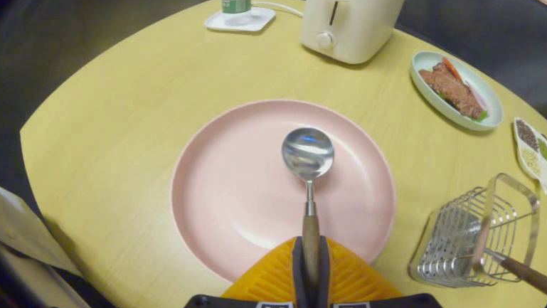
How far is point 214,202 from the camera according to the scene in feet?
0.703

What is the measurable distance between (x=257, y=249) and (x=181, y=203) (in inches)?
3.28

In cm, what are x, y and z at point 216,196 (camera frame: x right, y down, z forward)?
(-5.6, 4.7, 21.8)

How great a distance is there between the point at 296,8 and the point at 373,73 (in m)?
0.335

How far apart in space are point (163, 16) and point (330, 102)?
2.535 ft

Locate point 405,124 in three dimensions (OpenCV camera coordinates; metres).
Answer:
(0.177, -0.046, 0.278)

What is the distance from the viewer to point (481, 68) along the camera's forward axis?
41.3 cm

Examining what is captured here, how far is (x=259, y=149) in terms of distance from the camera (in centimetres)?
24.5

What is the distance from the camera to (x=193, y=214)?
203 mm

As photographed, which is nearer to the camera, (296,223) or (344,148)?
(296,223)

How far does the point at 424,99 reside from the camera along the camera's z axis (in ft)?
1.000

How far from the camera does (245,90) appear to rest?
31.2cm

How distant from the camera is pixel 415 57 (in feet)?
1.051

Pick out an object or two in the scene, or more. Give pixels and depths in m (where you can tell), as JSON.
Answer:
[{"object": "wire cutlery holder", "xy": [470, 235]}, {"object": "fork", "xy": [531, 278]}, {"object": "round wooden table", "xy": [111, 125]}, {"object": "pink plate", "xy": [225, 182], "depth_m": 0.226}, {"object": "spoon", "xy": [309, 168], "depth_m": 0.194}, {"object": "cream toaster", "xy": [352, 15], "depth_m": 0.253}]

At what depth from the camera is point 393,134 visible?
27.0 cm

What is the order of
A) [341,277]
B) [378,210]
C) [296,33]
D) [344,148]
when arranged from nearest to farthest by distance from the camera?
[341,277] < [378,210] < [344,148] < [296,33]

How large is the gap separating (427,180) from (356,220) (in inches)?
4.61

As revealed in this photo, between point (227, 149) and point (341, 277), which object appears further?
point (227, 149)
